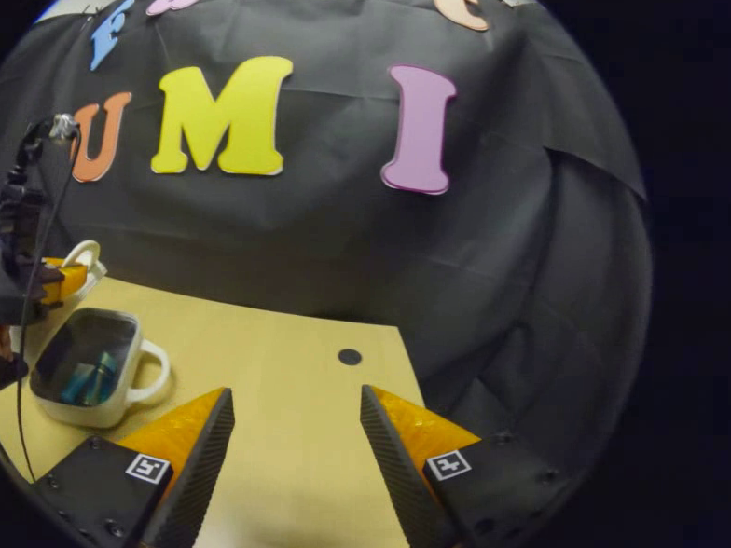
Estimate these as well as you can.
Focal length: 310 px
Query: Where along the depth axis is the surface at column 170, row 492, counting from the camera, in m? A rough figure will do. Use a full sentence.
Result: The surface at column 170, row 492 is at a depth of 0.05 m.
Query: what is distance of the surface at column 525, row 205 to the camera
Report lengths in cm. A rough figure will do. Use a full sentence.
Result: The surface at column 525, row 205 has a depth from the camera of 78 cm.
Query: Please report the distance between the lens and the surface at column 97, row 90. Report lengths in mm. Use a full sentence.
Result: The surface at column 97, row 90 lies at roughly 502 mm from the camera.
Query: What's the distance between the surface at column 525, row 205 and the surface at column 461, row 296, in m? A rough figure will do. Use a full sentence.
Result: The direct distance between the surface at column 525, row 205 and the surface at column 461, row 296 works out to 0.36 m.
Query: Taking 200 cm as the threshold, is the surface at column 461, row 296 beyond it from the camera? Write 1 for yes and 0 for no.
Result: 0
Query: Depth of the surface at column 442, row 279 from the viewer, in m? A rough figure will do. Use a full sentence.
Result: The range from the camera to the surface at column 442, row 279 is 0.82 m.
